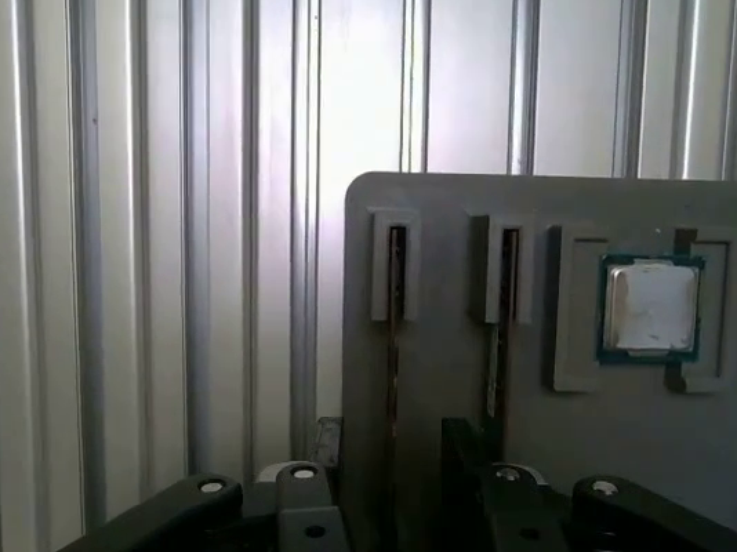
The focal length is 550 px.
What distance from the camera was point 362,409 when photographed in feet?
0.636

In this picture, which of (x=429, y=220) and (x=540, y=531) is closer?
(x=540, y=531)

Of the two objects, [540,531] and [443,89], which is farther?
[443,89]

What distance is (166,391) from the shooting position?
0.200 m

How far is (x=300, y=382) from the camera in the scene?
20.2 cm

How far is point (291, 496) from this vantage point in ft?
0.339

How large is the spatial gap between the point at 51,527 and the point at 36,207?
121 millimetres

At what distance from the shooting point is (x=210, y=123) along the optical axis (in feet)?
0.635

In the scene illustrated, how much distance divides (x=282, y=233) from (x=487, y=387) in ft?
0.302

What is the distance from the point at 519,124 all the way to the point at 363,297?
8.4 cm

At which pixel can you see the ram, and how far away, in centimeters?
(395, 286), 17.3 centimeters

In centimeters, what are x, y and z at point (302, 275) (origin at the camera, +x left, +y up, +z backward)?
(2.4, 0.0, -19.8)

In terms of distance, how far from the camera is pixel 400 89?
196mm

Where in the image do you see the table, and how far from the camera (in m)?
[120,229], 0.195 m

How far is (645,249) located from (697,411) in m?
0.065

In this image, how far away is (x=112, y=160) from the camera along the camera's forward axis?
19.3cm

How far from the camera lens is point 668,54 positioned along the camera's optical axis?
0.655 ft

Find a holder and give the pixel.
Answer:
(464, 207)

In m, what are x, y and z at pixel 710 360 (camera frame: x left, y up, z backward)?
(-0.119, -0.030, -0.191)
